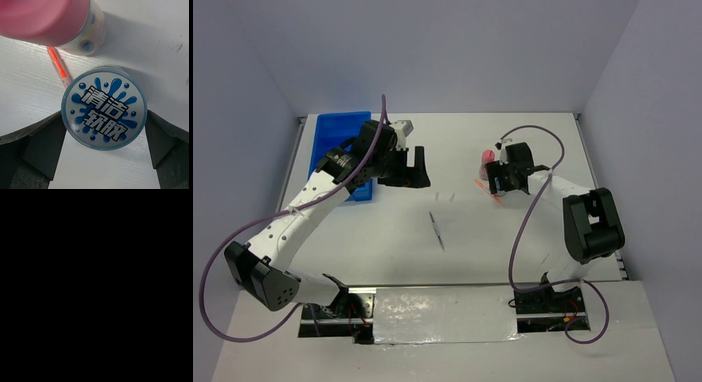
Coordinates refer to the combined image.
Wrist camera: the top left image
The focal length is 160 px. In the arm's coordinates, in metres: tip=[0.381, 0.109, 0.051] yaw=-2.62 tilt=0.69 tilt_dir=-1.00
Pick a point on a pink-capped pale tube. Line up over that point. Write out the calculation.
Pink-capped pale tube: pixel (41, 20)
Spot straight below the gripper: (105, 113)
Offset right in the image ~ -0.013 m
Offset up in the image ~ 0.061 m
Image right, in the arm's axes = (cos(yaw), sin(yaw)) = (cos(-2.62), sin(-2.62)) = (-0.867, -0.498)
Image up, in the arm's axes = (-sin(yaw), cos(yaw)) = (0.498, -0.867)
Move = offset right * image right + offset up * image up = -0.013 * (-0.867, -0.498) + 0.061 * (0.498, -0.867) = (0.042, -0.046) m
Target = tip + move = (0.381, 0.109) + (0.042, -0.046) = (0.423, 0.063) m
Distance to move = sqrt(0.042**2 + (-0.046)**2) = 0.062 m
Lined up to begin with (within 0.02 m)? 0.062 >= 0.02, so no
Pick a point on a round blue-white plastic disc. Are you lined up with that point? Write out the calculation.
Round blue-white plastic disc: pixel (104, 107)
Spot straight below the gripper: (105, 113)
Offset right in the image ~ 0.003 m
Offset up in the image ~ 0.015 m
Image right, in the arm's axes = (cos(yaw), sin(yaw)) = (cos(-2.62), sin(-2.62)) = (-0.867, -0.498)
Image up, in the arm's axes = (-sin(yaw), cos(yaw)) = (0.498, -0.867)
Move = offset right * image right + offset up * image up = 0.003 * (-0.867, -0.498) + 0.015 * (0.498, -0.867) = (0.005, -0.014) m
Target = tip + move = (0.381, 0.109) + (0.005, -0.014) = (0.386, 0.095) m
Distance to move = sqrt(0.005**2 + (-0.014)**2) = 0.015 m
Lined up (within 0.02 m)? 0.015 < 0.02, so yes
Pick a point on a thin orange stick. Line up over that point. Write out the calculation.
Thin orange stick: pixel (57, 63)
Spot straight below the gripper: (105, 113)
Offset right in the image ~ -0.057 m
Offset up in the image ~ 0.048 m
Image right, in the arm's axes = (cos(yaw), sin(yaw)) = (cos(-2.62), sin(-2.62)) = (-0.867, -0.498)
Image up, in the arm's axes = (-sin(yaw), cos(yaw)) = (0.498, -0.867)
Move = offset right * image right + offset up * image up = -0.057 * (-0.867, -0.498) + 0.048 * (0.498, -0.867) = (0.073, -0.013) m
Target = tip + move = (0.381, 0.109) + (0.073, -0.013) = (0.454, 0.096) m
Distance to move = sqrt(0.073**2 + (-0.013)**2) = 0.074 m
Lined up to begin with (within 0.02 m)? 0.074 >= 0.02, so no
